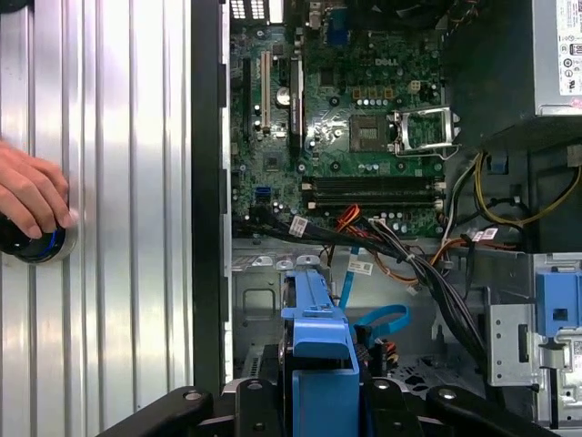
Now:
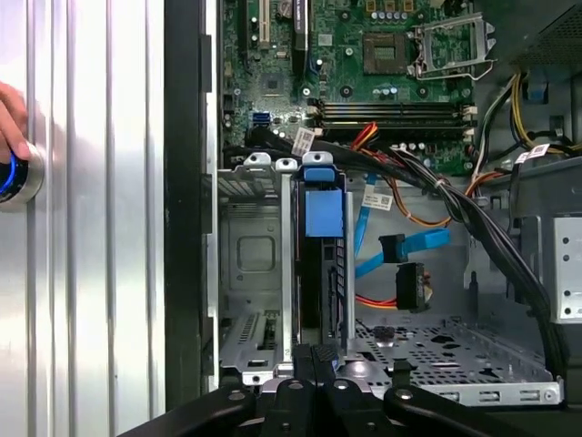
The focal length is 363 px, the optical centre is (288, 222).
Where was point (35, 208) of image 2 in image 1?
[70, 263]
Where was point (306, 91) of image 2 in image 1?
[301, 167]
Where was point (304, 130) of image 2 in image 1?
[299, 218]
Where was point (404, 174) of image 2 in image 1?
[381, 247]
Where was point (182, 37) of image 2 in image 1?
[204, 174]
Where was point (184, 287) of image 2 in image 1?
[207, 363]
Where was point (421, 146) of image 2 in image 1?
[399, 215]
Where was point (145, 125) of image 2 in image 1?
[164, 192]
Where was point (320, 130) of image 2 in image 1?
[313, 204]
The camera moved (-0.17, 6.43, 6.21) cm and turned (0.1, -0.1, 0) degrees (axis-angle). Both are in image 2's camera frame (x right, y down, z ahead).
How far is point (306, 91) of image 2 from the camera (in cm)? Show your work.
In image 1: (301, 167)
Lens distortion: small
With the camera's turn undone = (301, 167) rotated by (-0.1, 0.1, 0) degrees = (302, 168)
Disparity in y = 168 - 91 = 77 px
Pixels from centre = 168 - 222 = -54 px
Depth = (focal length * move down - pixels from centre * move ahead) / disparity = (363 * 6.43 - (-54) * 6.21) / 77 = (2334.09 - (-335.34)) / 77 = 2669.43 / 77 = 34.7 cm
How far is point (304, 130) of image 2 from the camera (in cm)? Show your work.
In image 1: (299, 218)
Lens distortion: small
With the camera's turn undone = (299, 218) rotated by (-0.1, 0.1, 0) degrees = (300, 219)
Disparity in y = 219 - 130 = 89 px
Pixels from centre = 219 - 222 = -3 px
Depth = (focal length * move down - pixels from centre * move ahead) / disparity = (363 * 6.43 - (-3) * 6.21) / 89 = (2334.09 - (-18.63)) / 89 = 2352.72 / 89 = 26.4 cm
